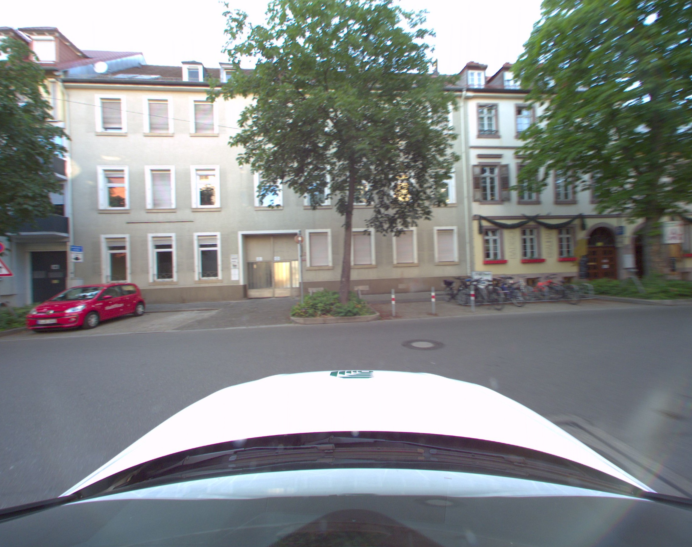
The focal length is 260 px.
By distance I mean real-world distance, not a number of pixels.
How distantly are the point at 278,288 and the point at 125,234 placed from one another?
8.55 meters

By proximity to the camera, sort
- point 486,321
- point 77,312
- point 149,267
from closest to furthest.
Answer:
point 486,321 → point 77,312 → point 149,267

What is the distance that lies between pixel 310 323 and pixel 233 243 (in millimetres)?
8715

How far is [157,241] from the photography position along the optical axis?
1469 centimetres

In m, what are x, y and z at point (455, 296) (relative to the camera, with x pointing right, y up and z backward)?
(4.92, -1.03, -11.86)

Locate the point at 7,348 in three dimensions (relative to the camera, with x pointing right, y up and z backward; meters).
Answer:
(-8.39, -1.84, -6.65)

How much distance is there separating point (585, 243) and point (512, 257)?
485 centimetres

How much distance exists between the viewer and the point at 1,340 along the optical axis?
7939 millimetres

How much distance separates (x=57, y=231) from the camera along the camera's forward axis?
13.6m

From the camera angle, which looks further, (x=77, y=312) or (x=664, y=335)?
(x=77, y=312)

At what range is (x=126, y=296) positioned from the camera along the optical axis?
10.8 meters

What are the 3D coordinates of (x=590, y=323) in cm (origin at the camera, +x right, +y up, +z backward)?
(646, -129, -697)

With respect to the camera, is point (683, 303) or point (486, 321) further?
point (683, 303)

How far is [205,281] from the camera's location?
1471 cm

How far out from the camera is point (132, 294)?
11134 mm

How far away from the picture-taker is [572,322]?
7.07 m

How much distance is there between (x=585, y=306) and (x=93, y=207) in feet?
76.6

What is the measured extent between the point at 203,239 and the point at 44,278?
9.52 meters

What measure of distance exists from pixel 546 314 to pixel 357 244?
31.3ft

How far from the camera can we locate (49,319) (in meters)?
8.30

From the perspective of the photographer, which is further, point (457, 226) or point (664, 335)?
point (457, 226)

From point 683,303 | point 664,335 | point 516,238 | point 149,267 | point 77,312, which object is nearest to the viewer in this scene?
point 664,335

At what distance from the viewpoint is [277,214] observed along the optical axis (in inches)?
590
